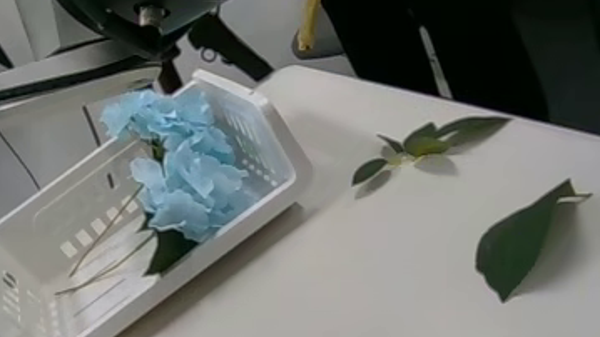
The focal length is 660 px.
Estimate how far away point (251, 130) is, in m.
0.719
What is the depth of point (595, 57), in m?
2.010
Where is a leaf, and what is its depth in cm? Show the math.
Position in the image: (510, 251)
Opposite edges: (486, 279), (565, 180)
Size in the image = √((565 − 486)² + (279 − 180)²) = 127 px
Actual size ≈ 9.1 cm
Depth = focal length × actual size / size in the image = 660 × 9.1 / 127 = 47.3 cm
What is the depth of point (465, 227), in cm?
54.0
